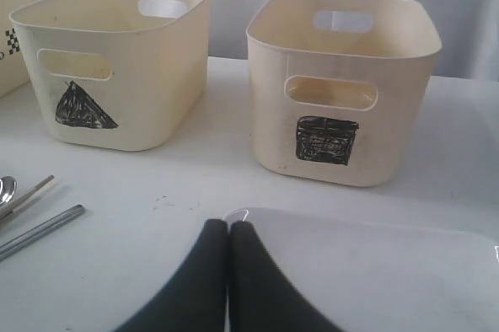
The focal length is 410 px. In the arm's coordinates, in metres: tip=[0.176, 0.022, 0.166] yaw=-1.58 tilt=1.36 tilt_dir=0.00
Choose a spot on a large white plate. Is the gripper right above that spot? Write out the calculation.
Large white plate: at (397, 281)
Spot straight below the gripper: below the image
Offset right in the image ≈ 0.131 m
Offset up in the image ≈ 0.133 m
Image right, in the arm's axes = (cos(yaw), sin(yaw)) = (cos(-1.58), sin(-1.58)) = (-0.009, -1.000)
Image up, in the arm's axes = (-sin(yaw), cos(yaw)) = (1.000, -0.009)
Move = offset right × image right + offset up × image up = 0.131 × (-0.009, -1.000) + 0.133 × (1.000, -0.009) = (0.132, -0.132) m
Goal = tip + move = (0.176, 0.022) + (0.132, -0.132) = (0.308, -0.110) m
Length of the move = √(0.132² + (-0.132)²) = 0.187 m
Lined up (within 0.02 m)? 0.187 ≥ 0.02, so no
